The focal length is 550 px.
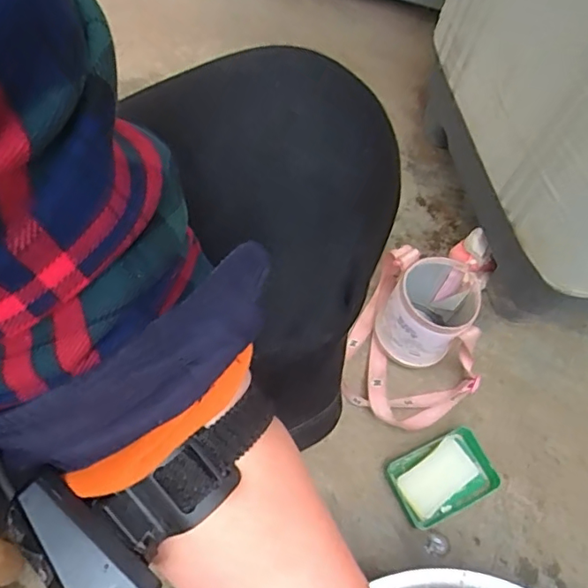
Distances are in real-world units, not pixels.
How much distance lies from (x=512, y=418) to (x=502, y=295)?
15.9cm

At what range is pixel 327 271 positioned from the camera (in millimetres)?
294

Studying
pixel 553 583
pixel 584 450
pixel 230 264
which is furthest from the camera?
pixel 584 450

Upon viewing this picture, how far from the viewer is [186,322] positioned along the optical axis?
0.21 metres

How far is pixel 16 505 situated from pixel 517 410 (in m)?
0.61

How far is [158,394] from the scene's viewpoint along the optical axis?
0.698 ft

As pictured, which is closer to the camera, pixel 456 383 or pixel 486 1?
pixel 486 1

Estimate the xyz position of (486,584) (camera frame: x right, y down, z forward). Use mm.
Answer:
(175, 265, 501)

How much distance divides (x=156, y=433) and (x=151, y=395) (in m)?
0.02

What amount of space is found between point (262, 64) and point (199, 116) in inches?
1.94

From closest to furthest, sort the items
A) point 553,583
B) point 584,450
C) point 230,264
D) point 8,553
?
1. point 230,264
2. point 8,553
3. point 553,583
4. point 584,450

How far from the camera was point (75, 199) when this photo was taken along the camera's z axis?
16.5 centimetres

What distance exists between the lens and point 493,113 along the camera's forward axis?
662 millimetres

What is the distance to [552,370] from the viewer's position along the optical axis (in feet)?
2.35

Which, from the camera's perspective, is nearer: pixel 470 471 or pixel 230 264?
pixel 230 264

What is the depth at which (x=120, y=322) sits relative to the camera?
0.19 metres

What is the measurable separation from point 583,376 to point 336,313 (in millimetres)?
538

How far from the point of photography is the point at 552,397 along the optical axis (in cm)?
70.7

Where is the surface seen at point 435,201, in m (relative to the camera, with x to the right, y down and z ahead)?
(0.212, -0.138, 0.826)

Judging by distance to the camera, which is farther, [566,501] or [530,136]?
[566,501]

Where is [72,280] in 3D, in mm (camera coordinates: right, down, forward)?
(-71, -4, 175)

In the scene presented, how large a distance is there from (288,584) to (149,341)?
12.1cm

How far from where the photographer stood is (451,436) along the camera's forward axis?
24.79 inches
